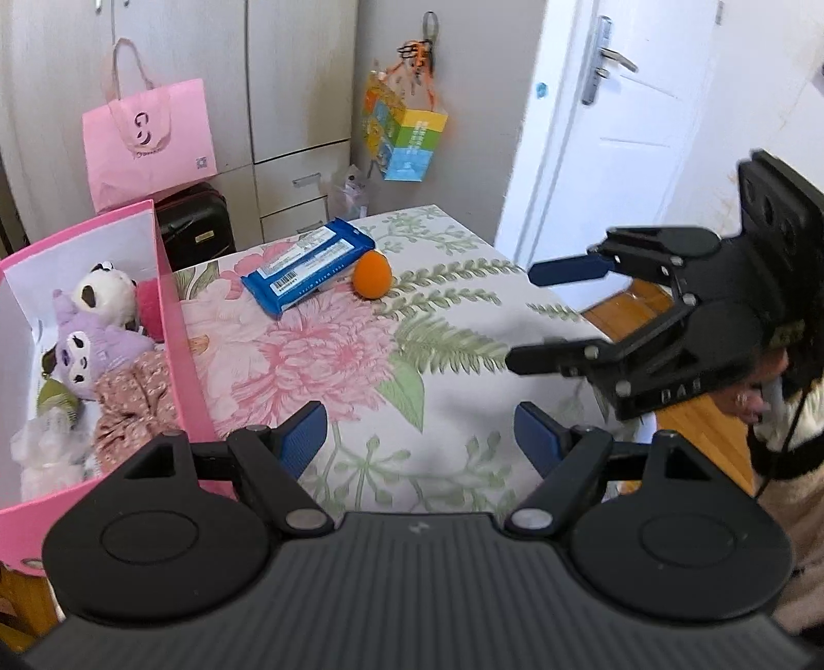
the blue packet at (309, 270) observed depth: 14.2 inches
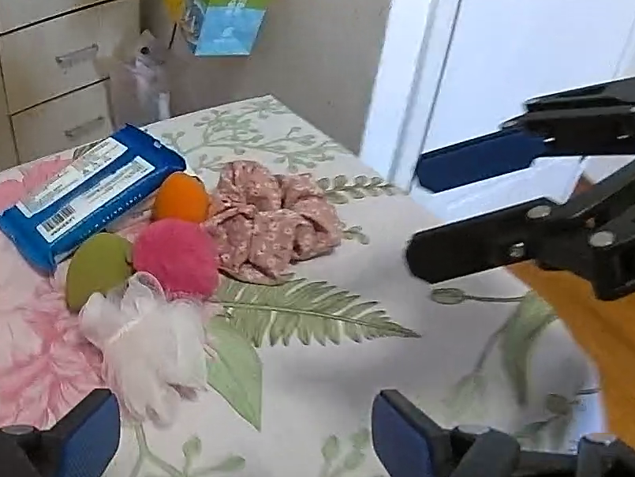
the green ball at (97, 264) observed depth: 14.1 inches
